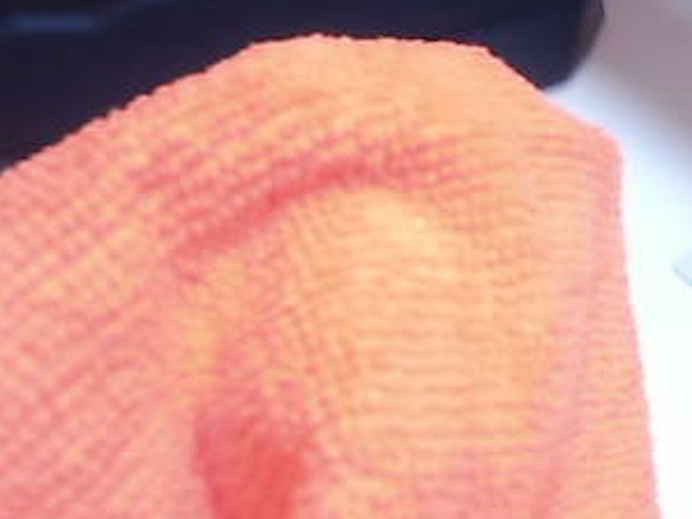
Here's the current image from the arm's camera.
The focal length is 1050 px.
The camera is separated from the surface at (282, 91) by 4.0 in.
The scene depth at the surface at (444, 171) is 4.0 in.
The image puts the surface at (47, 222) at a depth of 3.7 in.
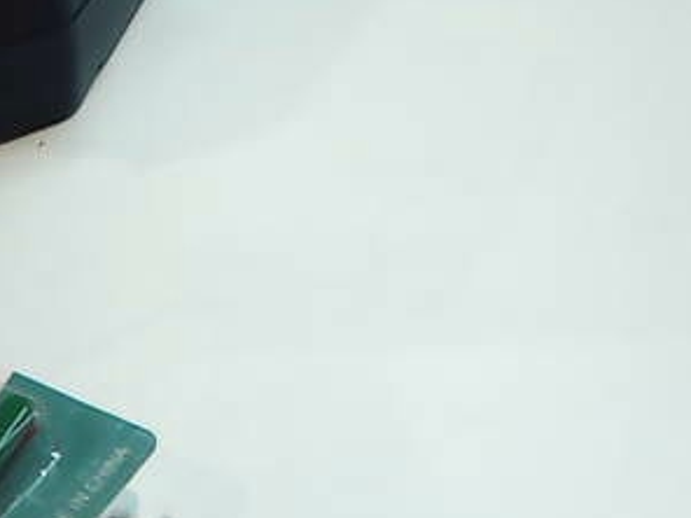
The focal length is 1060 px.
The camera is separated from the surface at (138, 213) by 15.2 in.
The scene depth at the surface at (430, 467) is 11.5 in.
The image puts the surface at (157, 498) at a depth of 11.2 in.
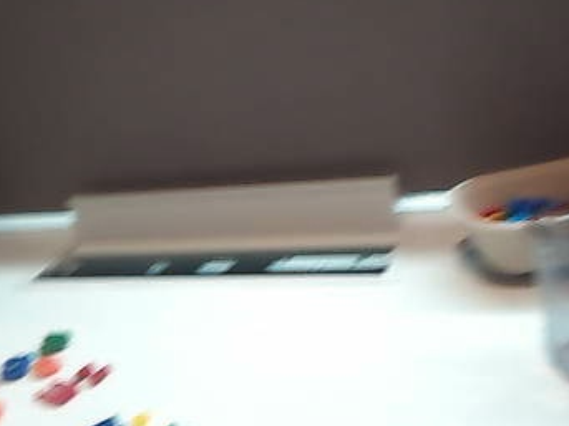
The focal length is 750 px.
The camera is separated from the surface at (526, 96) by 26.7 in.
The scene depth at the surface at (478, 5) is 25.8 in.
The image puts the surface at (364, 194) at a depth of 28.5 in.
